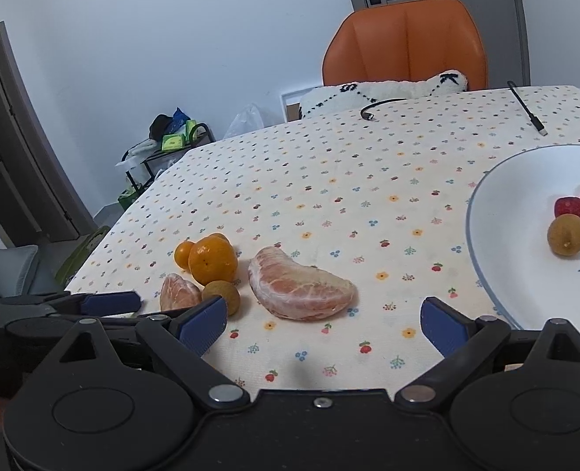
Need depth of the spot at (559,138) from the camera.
10 in.
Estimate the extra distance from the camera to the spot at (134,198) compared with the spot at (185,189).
66 in.
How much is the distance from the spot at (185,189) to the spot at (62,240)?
122 in.
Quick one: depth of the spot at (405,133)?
15 in.
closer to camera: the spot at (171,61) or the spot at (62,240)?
The spot at (171,61).
